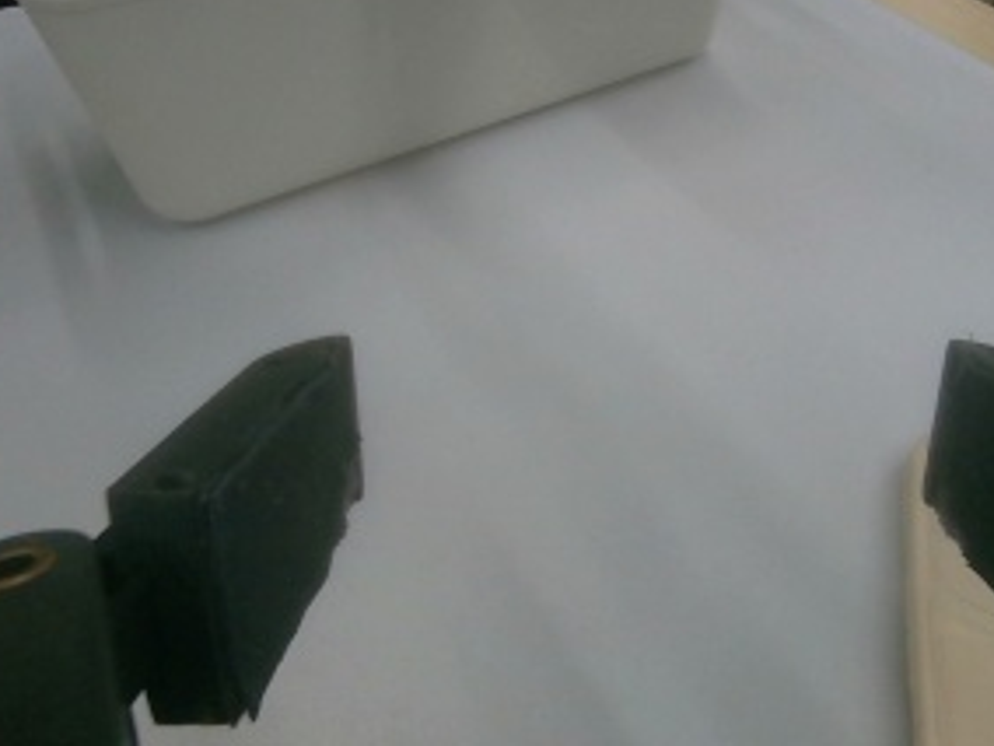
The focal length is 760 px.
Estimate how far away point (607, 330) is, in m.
0.26
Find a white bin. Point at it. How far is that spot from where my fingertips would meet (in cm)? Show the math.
Where the fingertips would meet: pixel (636, 384), depth ~ 11.2 cm
White bin: pixel (285, 40), depth ~ 24.9 cm
Ahead = object depth - fingertip depth = 24.9 - 11.2 = 13.7 cm
Right of the fingertips ~ -10.4 cm
Down from the fingertips ~ -10.3 cm
Straight-line distance = sqrt(ahead**2 + right**2 + down**2) = sqrt(13.7**2 + (-10.4)**2 + (-10.3)**2) = 20.0 cm
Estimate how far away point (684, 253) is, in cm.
28.3
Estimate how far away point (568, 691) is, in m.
0.18
